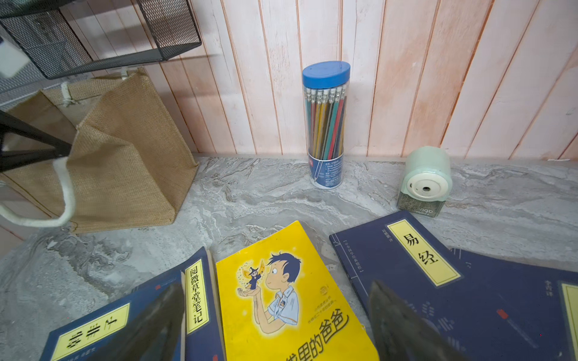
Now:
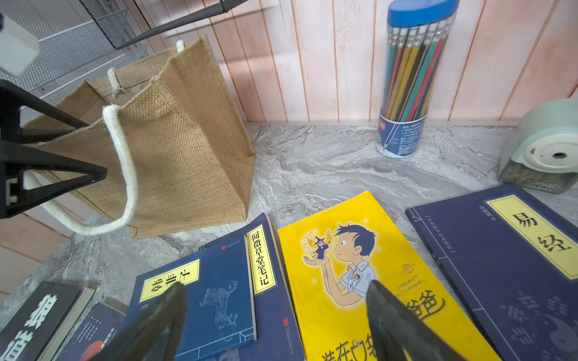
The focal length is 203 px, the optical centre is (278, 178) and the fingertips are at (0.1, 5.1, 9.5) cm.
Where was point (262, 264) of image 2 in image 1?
[197, 301]
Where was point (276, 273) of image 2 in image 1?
[210, 309]
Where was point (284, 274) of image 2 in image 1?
[217, 309]
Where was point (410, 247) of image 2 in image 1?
[326, 271]
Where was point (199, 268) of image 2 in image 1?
[128, 313]
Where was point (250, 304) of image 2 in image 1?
[181, 345]
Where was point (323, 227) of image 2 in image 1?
[258, 258]
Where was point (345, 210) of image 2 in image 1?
[278, 240]
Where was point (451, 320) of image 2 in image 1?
[352, 334]
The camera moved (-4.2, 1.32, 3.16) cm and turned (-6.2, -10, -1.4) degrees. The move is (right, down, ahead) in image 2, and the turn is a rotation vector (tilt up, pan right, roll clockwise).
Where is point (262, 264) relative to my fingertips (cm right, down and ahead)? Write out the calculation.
Same point in image 1: (197, 301)
Lens distortion: small
Corrected for the turn = (197, 301) rotated by (6.2, 10, 1.4) degrees = (237, 266)
Disparity in x = 237 − 262 = -25 px
Pixels from centre = 237 − 278 = -41 px
Depth = (focal length × move right − pixels from centre × move ahead) / disparity = (203 × (-4.2) − (-41) × 3.16) / (-25) = (-852.6 − (-129.56)) / (-25) = -723.04 / (-25) = 28.9 cm
Right of the camera ≈ -2.3 cm
Down from the camera ≈ 11.5 cm
From the fingertips = (right, down, depth) − fingertips = (-2.3, 11.5, 28.9) − (0.1, 5.1, 9.5) = (-2.4, 6.4, 19.4) cm
If I closed now, would that point be between the fingertips? no
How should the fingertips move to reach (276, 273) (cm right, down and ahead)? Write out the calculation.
Same point in image 1: (210, 309)
Lens distortion: small
Corrected for the turn = (210, 309) rotated by (6.2, 10, 1.4) degrees = (248, 274)
Disparity in x = 248 − 276 = -28 px
Pixels from centre = 248 − 278 = -30 px
Depth = (focal length × move right − pixels from centre × move ahead) / disparity = (203 × (-4.2) − (-30) × 3.16) / (-28) = (-852.6 − (-94.8)) / (-28) = -757.8 / (-28) = 27.1 cm
Right of the camera ≈ -0.2 cm
Down from the camera ≈ 11.9 cm
From the fingertips = (right, down, depth) − fingertips = (-0.2, 11.9, 27.1) − (0.1, 5.1, 9.5) = (-0.3, 6.8, 17.6) cm
If I closed now, would that point be between the fingertips? no
